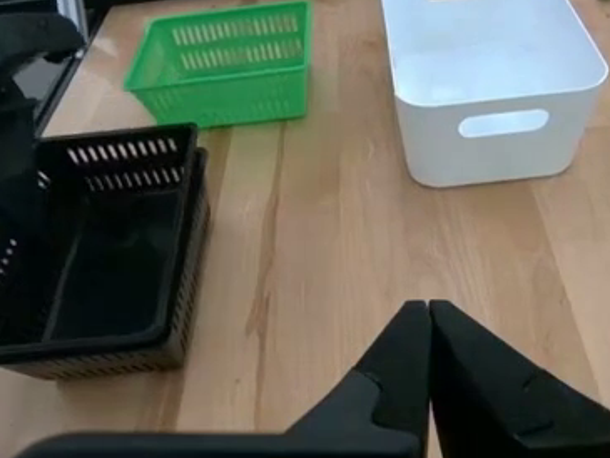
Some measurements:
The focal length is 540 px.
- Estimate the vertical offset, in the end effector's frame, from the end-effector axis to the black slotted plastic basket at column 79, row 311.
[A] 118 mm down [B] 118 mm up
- [A]
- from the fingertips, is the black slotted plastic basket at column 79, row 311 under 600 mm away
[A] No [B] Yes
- [B]
